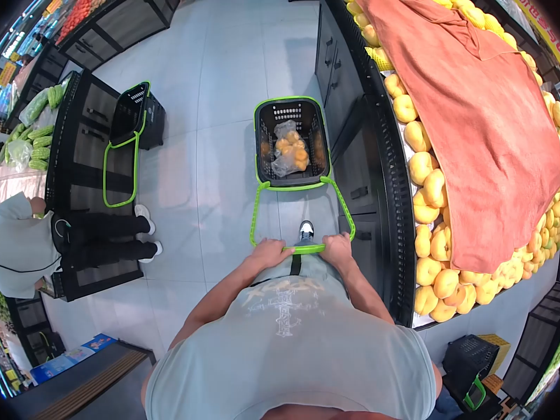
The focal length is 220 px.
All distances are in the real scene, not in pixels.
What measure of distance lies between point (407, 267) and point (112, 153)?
1943mm

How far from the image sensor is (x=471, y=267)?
1.230 feet

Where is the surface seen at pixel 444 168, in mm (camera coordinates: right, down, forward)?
(410, -104, 410)

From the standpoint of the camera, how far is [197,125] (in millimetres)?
1519

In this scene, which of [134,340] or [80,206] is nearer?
[80,206]

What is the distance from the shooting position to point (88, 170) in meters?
1.017

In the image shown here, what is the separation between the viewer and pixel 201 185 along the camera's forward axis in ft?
4.962

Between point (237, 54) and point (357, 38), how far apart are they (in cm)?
137.1

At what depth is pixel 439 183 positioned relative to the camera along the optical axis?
41.2 centimetres

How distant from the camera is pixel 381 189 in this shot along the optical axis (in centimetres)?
62.8

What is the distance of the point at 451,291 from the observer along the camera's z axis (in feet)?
1.346

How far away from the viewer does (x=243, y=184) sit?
4.892ft

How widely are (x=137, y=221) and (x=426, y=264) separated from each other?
6.275 ft

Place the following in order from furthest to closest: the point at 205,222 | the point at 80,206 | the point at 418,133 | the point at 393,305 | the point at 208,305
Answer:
the point at 205,222 > the point at 80,206 > the point at 393,305 > the point at 418,133 > the point at 208,305

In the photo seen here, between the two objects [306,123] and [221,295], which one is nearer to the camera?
[221,295]

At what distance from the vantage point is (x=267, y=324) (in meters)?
0.243

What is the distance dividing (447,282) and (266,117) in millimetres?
1196

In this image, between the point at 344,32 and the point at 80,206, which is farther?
the point at 80,206

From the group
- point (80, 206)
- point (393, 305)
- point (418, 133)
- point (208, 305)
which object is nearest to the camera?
point (208, 305)

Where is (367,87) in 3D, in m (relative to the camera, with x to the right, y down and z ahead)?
(0.298, -0.416, 0.600)

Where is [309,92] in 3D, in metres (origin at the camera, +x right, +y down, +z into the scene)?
(0.224, -0.882, 1.432)

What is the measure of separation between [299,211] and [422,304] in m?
1.028

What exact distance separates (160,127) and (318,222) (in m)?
1.455
